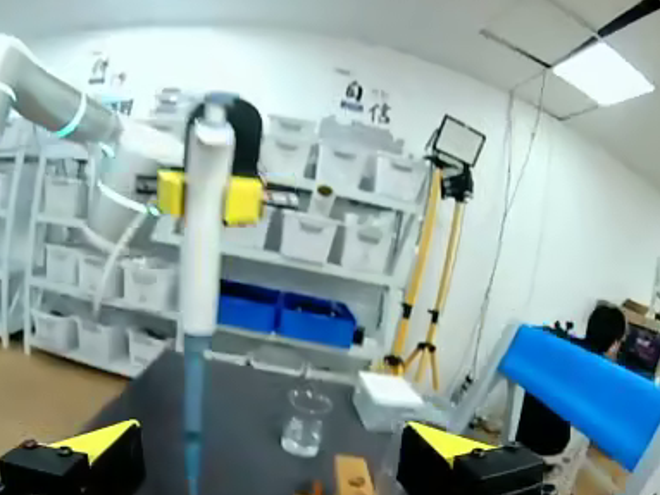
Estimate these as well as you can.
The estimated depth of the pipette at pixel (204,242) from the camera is 19 cm.
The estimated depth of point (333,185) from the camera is 197 cm.
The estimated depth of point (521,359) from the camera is 39 cm.
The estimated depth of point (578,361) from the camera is 30 cm.
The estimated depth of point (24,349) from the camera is 176 cm.
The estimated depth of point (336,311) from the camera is 228 cm.
